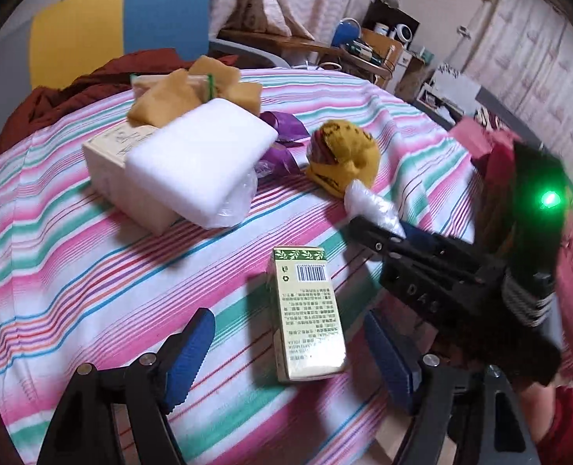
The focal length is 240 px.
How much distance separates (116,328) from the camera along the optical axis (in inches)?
4.09

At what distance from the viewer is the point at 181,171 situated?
104 millimetres

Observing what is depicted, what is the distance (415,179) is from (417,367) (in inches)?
8.73

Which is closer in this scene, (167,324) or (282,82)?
(167,324)

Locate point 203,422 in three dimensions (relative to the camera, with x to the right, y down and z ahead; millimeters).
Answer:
(-43, 95, 87)

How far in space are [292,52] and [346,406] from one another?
1265 millimetres

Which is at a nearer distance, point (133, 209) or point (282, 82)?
point (133, 209)

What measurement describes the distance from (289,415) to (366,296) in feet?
0.306

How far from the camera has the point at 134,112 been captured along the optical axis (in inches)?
5.84

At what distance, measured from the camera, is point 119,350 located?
0.320 feet

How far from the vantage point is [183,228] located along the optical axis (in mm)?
157

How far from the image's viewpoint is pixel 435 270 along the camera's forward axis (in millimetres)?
108

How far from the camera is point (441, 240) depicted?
0.525 ft

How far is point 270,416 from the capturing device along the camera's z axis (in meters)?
0.097

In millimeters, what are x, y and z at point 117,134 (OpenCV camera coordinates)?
(-127, -76, 137)

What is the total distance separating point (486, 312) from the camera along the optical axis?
0.072 meters

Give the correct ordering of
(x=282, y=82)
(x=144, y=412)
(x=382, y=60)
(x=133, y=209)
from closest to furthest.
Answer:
(x=144, y=412) → (x=133, y=209) → (x=282, y=82) → (x=382, y=60)

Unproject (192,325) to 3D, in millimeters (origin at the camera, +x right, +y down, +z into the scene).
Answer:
(-41, 40, 92)

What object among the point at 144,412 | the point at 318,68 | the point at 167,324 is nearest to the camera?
the point at 144,412

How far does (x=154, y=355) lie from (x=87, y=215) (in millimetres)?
146

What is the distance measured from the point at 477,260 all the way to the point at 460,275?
4.9 cm

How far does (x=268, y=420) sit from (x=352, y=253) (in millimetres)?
129

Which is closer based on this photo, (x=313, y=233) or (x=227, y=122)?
(x=227, y=122)
